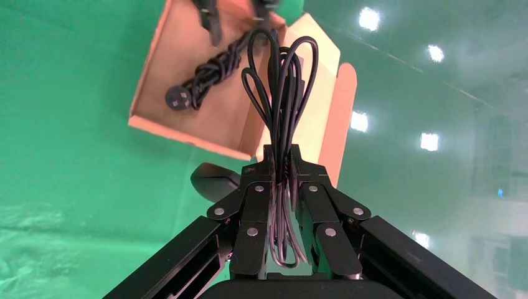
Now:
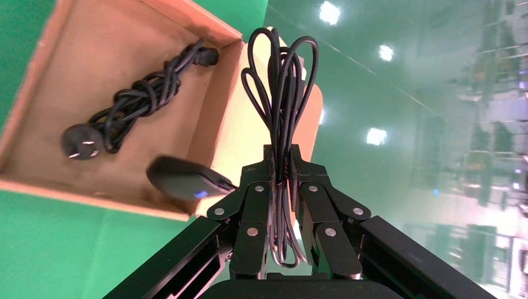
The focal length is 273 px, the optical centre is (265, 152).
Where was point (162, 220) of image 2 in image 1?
[228, 166]
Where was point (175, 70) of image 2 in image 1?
[237, 49]
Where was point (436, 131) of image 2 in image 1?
[497, 128]
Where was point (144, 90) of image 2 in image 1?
[216, 63]
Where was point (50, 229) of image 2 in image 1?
[154, 160]
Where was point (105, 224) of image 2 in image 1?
[190, 164]
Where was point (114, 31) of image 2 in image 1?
[198, 24]
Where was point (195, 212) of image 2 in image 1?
[254, 155]
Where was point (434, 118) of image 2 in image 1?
[494, 114]
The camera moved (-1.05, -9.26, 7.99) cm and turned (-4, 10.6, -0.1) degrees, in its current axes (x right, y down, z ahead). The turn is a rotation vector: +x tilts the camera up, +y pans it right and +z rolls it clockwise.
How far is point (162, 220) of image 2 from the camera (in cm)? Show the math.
In image 1: (228, 166)
Lens distortion: small
Without the rotation = (228, 166) rotated by (4, -10.6, 0.1) degrees = (175, 147)
Shift in y = 147 - 220 = -73 px
Pixels from centre = 147 - 152 = -5 px
Depth = (focal length · move down - pixels from centre · move ahead) / shift = (273 · (-9.26) - (-5) · 7.99) / (-73) = (-2527.98 - (-39.95)) / (-73) = -2488.03 / (-73) = 34.1 cm
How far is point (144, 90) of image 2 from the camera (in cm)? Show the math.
In image 1: (216, 63)
Lens distortion: small
Without the rotation = (216, 63) rotated by (4, -10.6, 0.1) degrees = (159, 36)
Shift in y = 36 - 90 = -54 px
Pixels from centre = 36 - 152 = -116 px
Depth = (focal length · move down - pixels from centre · move ahead) / shift = (273 · (-9.26) - (-116) · 7.99) / (-54) = (-2527.98 - (-926.84)) / (-54) = -1601.14 / (-54) = 29.7 cm
